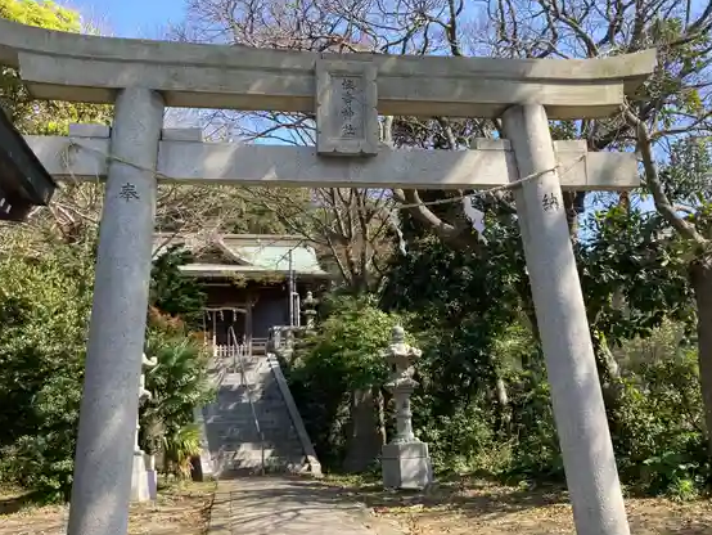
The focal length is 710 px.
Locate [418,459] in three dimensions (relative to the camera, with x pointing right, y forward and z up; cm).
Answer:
(108, 1242, -332)

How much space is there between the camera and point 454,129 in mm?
13139

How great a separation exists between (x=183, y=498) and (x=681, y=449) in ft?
25.7

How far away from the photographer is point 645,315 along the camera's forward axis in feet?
34.2

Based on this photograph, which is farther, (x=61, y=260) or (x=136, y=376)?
(x=61, y=260)

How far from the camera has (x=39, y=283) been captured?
12124mm

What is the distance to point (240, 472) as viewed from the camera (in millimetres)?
15964

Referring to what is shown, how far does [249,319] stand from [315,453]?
1109cm

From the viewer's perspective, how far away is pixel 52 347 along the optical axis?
11.4 meters

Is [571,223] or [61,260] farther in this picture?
[61,260]

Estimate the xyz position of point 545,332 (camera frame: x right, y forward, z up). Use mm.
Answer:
(1371, 5163, -468)

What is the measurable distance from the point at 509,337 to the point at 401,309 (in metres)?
3.15

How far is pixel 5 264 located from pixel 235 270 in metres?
12.9

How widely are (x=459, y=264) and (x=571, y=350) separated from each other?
6.75 meters

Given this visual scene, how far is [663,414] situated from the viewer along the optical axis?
34.3 ft

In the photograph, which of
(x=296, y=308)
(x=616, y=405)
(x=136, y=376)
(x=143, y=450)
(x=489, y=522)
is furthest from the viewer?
(x=296, y=308)

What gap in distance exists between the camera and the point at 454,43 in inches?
457

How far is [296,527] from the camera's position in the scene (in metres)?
8.69

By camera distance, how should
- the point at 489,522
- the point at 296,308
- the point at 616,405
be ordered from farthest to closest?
1. the point at 296,308
2. the point at 616,405
3. the point at 489,522

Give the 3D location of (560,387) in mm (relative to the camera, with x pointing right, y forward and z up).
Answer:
(1435, 5012, -839)

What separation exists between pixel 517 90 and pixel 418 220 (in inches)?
298

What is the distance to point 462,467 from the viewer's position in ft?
45.4

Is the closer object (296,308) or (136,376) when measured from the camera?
(136,376)
